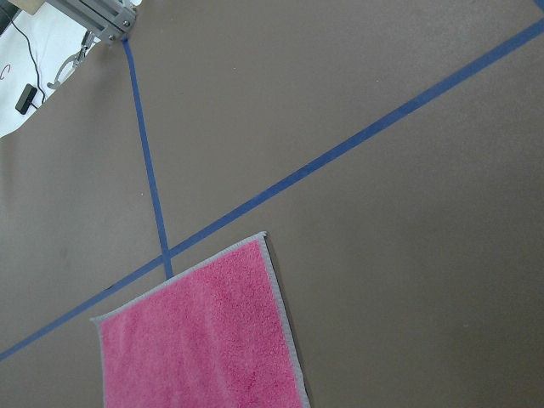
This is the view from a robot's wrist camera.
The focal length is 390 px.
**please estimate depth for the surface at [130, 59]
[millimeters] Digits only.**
567

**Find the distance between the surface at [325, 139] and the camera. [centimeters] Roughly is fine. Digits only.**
35

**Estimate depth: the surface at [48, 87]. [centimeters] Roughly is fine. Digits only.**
92

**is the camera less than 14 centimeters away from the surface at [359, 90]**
No.

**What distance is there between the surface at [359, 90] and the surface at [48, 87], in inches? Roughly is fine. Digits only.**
34

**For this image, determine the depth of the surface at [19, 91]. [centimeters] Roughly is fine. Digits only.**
101

